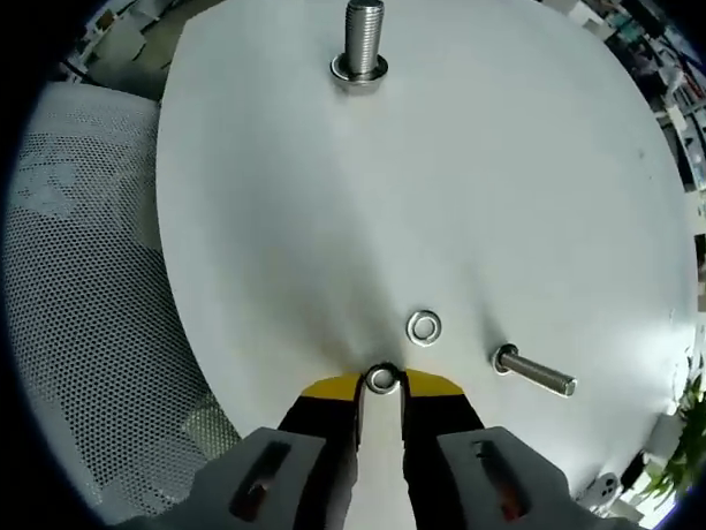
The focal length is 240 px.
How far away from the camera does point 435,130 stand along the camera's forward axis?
131mm

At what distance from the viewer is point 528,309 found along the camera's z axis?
125 mm

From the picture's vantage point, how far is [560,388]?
0.063 metres

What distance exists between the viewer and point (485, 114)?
13.3 cm

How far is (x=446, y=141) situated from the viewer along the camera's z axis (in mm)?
130

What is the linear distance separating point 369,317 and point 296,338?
40 millimetres

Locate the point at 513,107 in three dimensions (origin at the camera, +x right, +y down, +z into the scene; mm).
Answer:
(126, -128, 134)

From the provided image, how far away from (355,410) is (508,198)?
0.480 feet

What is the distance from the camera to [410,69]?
134 millimetres

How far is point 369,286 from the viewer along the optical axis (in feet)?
0.410

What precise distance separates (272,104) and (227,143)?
39 mm

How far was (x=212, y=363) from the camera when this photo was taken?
0.121m

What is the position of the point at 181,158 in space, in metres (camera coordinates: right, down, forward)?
(-0.123, -0.075, 0.129)

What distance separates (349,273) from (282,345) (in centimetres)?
5.3

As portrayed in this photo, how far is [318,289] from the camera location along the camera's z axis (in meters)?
0.125

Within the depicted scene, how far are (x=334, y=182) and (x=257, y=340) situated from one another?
0.316 feet

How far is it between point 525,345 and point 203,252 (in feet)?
0.686

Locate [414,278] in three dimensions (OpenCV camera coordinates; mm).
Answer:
(32, 7, 125)
